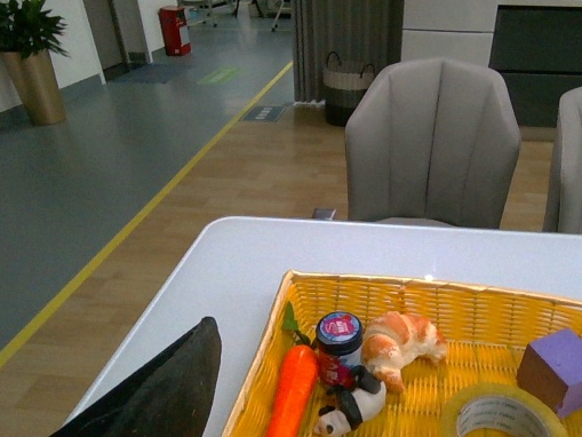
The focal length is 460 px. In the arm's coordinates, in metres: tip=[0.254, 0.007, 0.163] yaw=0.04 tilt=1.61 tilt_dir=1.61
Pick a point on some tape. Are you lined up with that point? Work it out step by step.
Tape: pixel (507, 408)
Spot straight below the gripper: below the picture
Gap right in the picture ≈ 0.145 m
Gap up in the picture ≈ 0.230 m
Picture right, in the arm's axes = (cos(yaw), sin(yaw)) = (cos(0.04), sin(0.04)) = (0.999, 0.040)
Picture up, in the arm's axes = (-sin(yaw), cos(yaw)) = (-0.040, 0.999)
Move = gap right × picture right + gap up × picture up = 0.145 × (0.999, 0.040) + 0.230 × (-0.040, 0.999) = (0.136, 0.236) m
Target = tip + move = (0.254, 0.007) + (0.136, 0.236) = (0.390, 0.243) m
Distance to move = √(0.136² + 0.236²) = 0.272 m
Lined up (within 0.02 m)? 0.272 ≥ 0.02, so no
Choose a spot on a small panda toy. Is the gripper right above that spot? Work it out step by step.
Small panda toy: pixel (359, 405)
Spot straight below the gripper: below the picture
Gap right in the picture ≈ 0.003 m
Gap up in the picture ≈ 0.236 m
Picture right, in the arm's axes = (cos(yaw), sin(yaw)) = (cos(0.04), sin(0.04)) = (0.999, 0.040)
Picture up, in the arm's axes = (-sin(yaw), cos(yaw)) = (-0.040, 0.999)
Move = gap right × picture right + gap up × picture up = 0.003 × (0.999, 0.040) + 0.236 × (-0.040, 0.999) = (-0.006, 0.236) m
Target = tip + move = (0.254, 0.007) + (-0.006, 0.236) = (0.248, 0.243) m
Distance to move = √((-0.006)² + 0.236²) = 0.236 m
Lined up (within 0.02 m)? 0.236 ≥ 0.02, so no
